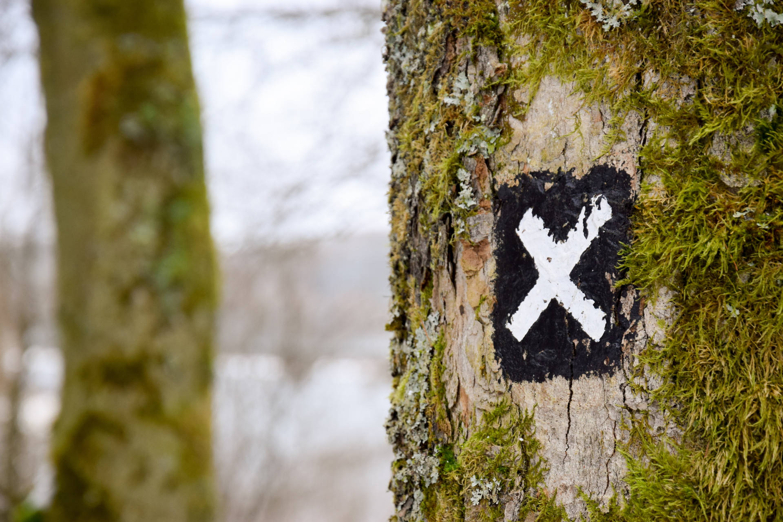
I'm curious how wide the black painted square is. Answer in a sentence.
The breadth of the black painted square is about 3.5 in.

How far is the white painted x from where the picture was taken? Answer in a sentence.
The white painted x is at a depth of 14.4 in.

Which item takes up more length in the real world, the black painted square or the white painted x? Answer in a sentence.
Judging true size, the larger of the black painted square and the white painted x is the black painted square.

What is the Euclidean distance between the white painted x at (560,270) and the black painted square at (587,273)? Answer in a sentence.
The direct distance between the white painted x at (560,270) and the black painted square at (587,273) works out to 0.7 in.

